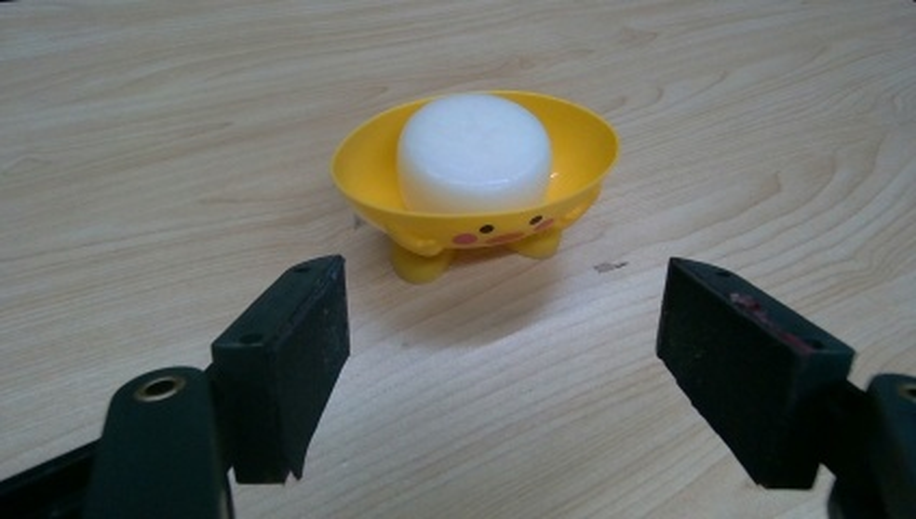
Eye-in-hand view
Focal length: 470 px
object width the white ball = 6.2 cm
Euclidean distance the white ball at pixel x=476, y=143 to the yellow duck bowl at pixel x=428, y=234 = 4.1 cm
the white ball depth = 18.8 cm
